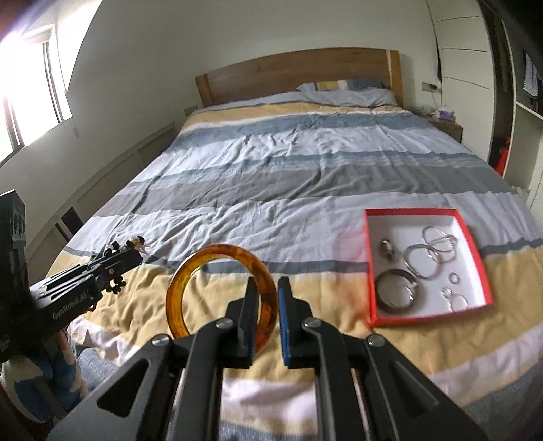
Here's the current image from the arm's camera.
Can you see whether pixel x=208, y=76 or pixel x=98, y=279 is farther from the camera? Pixel x=208, y=76 is further away.
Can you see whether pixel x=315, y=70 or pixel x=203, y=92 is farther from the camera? Pixel x=203, y=92 is further away.
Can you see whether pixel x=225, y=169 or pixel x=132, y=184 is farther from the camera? Pixel x=132, y=184 is further away.
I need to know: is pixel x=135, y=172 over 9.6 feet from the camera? No.
